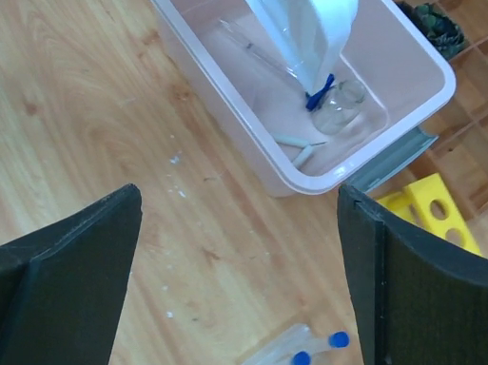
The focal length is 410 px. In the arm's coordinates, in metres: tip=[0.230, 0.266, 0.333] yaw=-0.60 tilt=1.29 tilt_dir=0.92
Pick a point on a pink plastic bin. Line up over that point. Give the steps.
Pink plastic bin: pixel (388, 57)
Going straight down, the gripper lands at: (192, 278)
Error right in the picture ≈ 0.197 m
Error up in the picture ≈ 0.231 m
Picture right, in the arm's axes = (cos(yaw), sin(yaw)) = (cos(-0.60), sin(-0.60)) = (0.825, -0.565)
Picture up, in the arm's axes = (-sin(yaw), cos(yaw)) = (0.565, 0.825)
Move = error right · picture right + error up · picture up = 0.197 · (0.825, -0.565) + 0.231 · (0.565, 0.825) = (0.293, 0.079) m
Goal = tip + move = (0.230, 0.266) + (0.293, 0.079) = (0.523, 0.345) m
Distance to move = √(0.293² + 0.079²) = 0.303 m
Lined up to begin with (within 0.02 m)? 0.303 ≥ 0.02, so no
